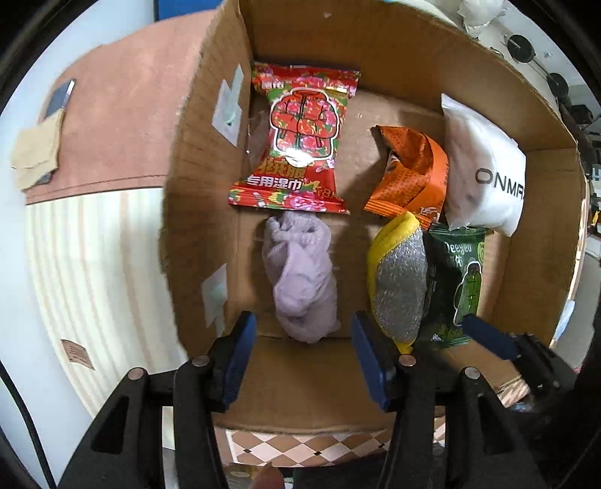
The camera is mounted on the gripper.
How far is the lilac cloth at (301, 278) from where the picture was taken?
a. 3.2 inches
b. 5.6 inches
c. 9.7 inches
b
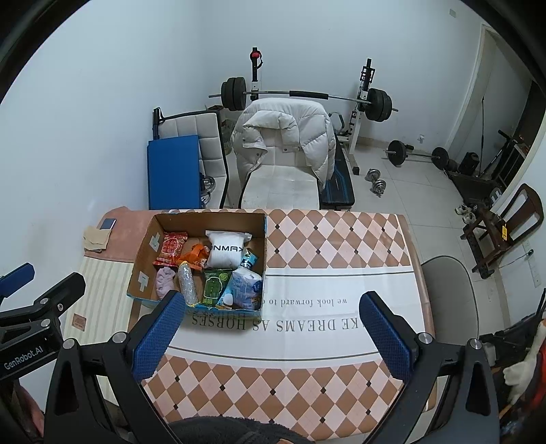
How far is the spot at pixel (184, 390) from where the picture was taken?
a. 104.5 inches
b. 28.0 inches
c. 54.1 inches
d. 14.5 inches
d
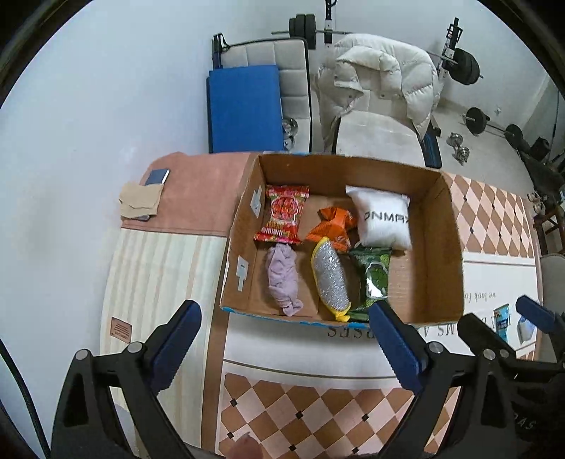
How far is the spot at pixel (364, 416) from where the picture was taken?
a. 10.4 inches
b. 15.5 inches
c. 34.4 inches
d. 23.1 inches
a
